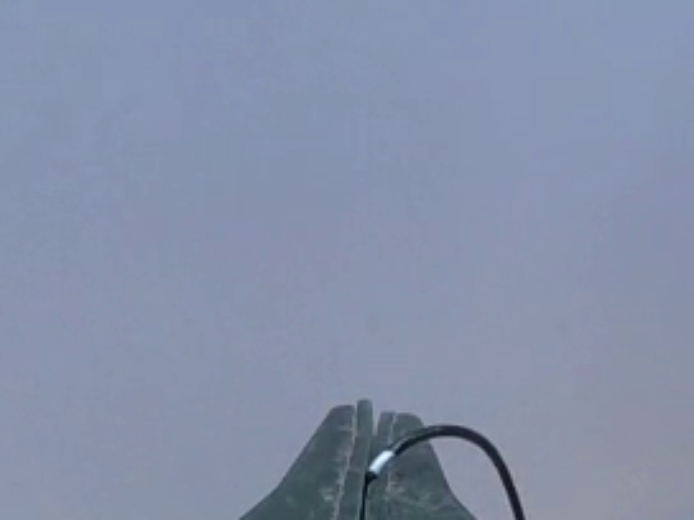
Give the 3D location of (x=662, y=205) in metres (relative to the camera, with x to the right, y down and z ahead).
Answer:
(0.237, -0.041, 0.739)

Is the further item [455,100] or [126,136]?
[455,100]

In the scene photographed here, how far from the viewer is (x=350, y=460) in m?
0.119

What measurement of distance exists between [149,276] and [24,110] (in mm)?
123

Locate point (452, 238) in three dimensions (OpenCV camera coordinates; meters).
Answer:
(0.072, -0.014, 0.675)

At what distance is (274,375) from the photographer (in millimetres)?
670

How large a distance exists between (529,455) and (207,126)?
407mm

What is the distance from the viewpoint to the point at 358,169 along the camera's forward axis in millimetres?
621

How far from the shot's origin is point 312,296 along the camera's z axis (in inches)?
25.70

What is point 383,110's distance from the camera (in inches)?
23.98

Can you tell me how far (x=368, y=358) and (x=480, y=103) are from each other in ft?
0.628

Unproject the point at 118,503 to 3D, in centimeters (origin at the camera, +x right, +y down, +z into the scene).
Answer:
(-15.1, 16.2, 66.6)

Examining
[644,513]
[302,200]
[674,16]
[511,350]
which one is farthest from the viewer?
[644,513]

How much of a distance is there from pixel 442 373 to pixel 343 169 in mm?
193

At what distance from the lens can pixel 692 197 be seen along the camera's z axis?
0.748m

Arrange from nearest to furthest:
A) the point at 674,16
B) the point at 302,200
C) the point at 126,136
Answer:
the point at 126,136 < the point at 302,200 < the point at 674,16

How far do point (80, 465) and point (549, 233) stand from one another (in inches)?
13.96

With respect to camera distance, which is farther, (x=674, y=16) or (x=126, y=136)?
(x=674, y=16)

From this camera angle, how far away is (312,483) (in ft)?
0.361

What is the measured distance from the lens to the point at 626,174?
710 mm

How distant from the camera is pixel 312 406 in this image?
69.5 centimetres

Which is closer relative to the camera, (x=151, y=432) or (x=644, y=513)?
(x=151, y=432)

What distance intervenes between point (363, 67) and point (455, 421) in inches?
11.76
